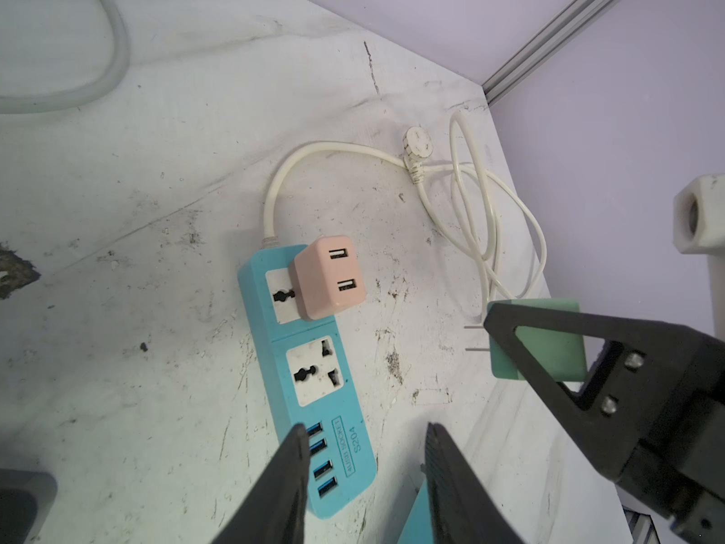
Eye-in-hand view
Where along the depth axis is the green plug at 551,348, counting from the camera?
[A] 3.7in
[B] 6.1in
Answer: B
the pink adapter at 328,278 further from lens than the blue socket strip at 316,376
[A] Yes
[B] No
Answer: B
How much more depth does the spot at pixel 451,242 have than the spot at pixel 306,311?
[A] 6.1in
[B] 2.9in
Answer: A
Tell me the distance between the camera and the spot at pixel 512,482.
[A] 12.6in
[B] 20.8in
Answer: A
